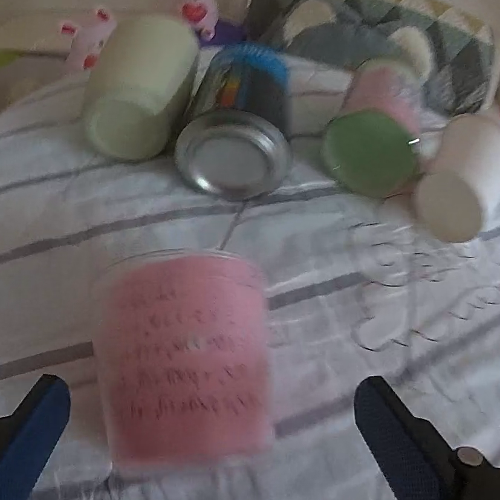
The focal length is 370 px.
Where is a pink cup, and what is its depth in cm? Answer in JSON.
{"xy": [181, 326], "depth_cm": 11.3}
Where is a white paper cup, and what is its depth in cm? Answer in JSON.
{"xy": [474, 168], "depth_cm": 18.6}
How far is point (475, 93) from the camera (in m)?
0.685
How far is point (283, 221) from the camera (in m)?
0.215
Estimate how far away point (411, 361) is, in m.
0.167
